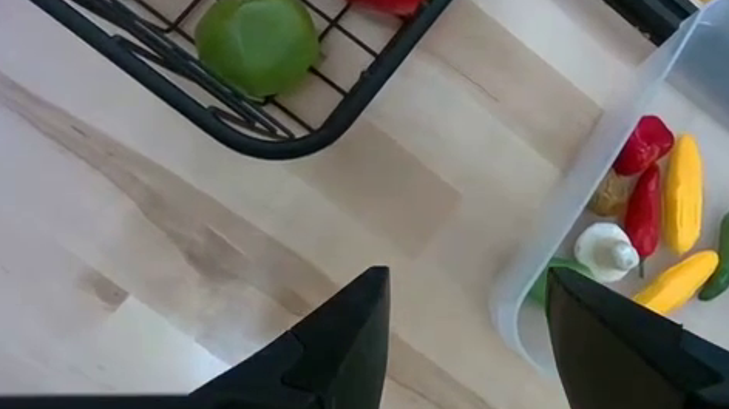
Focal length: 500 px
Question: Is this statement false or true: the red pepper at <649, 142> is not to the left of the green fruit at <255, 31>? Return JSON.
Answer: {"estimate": "true"}

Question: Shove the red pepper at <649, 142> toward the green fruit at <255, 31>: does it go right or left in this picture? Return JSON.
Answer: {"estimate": "left"}

